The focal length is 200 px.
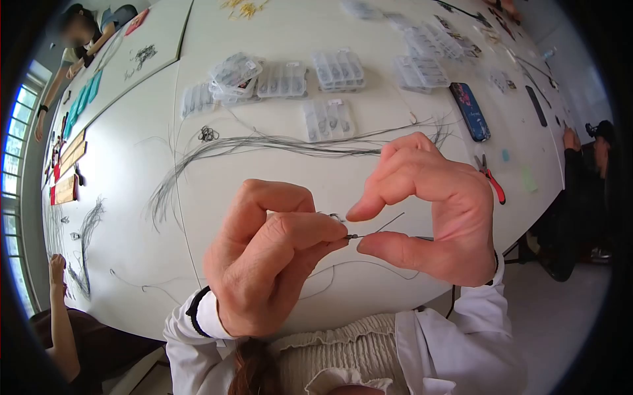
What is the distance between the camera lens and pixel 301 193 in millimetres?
97

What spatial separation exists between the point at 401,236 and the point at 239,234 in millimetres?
80

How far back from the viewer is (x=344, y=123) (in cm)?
28.9

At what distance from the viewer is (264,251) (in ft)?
0.248

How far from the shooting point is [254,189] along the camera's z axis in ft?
0.289

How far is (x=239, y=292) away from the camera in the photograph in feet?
0.251

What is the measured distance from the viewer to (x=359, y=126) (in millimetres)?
291

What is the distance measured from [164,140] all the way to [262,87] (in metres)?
0.208

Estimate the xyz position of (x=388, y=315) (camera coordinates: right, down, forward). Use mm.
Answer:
(105, 170, 232)

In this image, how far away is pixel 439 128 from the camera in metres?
0.298

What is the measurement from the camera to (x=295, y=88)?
271 mm

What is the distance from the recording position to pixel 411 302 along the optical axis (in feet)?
0.895

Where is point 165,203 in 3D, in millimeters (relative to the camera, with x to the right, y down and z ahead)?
(-248, 17, 275)

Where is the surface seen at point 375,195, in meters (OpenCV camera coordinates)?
(0.031, 0.001, 0.098)
